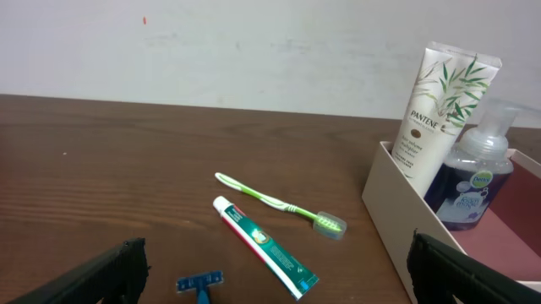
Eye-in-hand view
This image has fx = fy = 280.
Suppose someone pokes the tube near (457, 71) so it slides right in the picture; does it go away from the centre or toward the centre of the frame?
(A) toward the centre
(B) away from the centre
(B)
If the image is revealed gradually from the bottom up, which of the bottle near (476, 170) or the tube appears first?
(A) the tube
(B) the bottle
(B)
